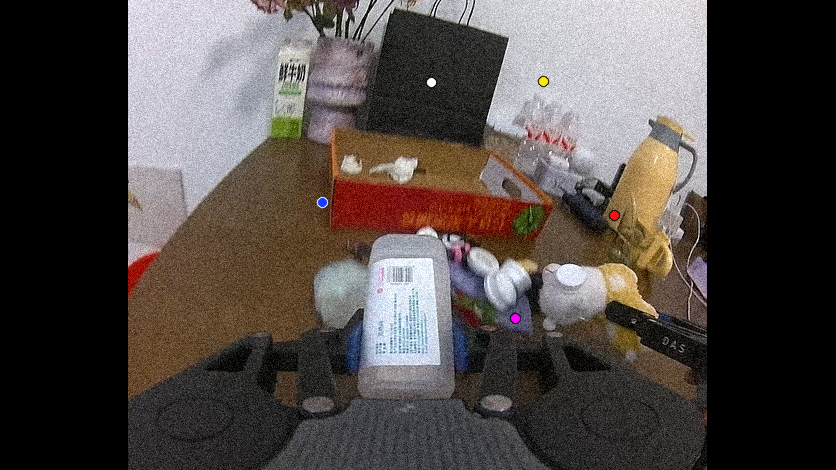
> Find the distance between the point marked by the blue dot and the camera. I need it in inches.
Approximately 16 in.
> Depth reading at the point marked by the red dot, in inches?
Approximately 25 in.
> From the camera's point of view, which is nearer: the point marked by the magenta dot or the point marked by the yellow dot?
The point marked by the magenta dot.
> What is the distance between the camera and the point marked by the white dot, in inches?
Approximately 23 in.
